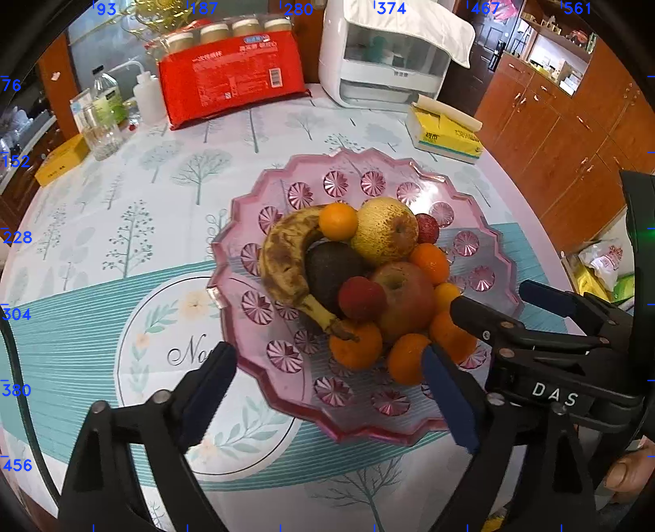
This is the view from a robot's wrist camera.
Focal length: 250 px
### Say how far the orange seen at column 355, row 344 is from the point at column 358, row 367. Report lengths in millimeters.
about 21 mm

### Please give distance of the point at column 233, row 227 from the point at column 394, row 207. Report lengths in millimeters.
about 139 mm

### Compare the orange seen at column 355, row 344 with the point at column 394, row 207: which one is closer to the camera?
the orange seen at column 355, row 344

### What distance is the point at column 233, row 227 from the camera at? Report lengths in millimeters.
about 191 mm

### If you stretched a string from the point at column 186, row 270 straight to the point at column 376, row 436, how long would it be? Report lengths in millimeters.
about 238 mm

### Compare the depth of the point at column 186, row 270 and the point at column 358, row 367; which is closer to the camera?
the point at column 358, row 367

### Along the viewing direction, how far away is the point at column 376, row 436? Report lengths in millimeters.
about 130 mm

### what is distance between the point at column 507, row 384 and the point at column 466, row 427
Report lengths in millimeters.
about 33 mm

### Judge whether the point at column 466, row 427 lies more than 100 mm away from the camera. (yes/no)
no

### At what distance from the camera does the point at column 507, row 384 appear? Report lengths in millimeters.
about 77 mm

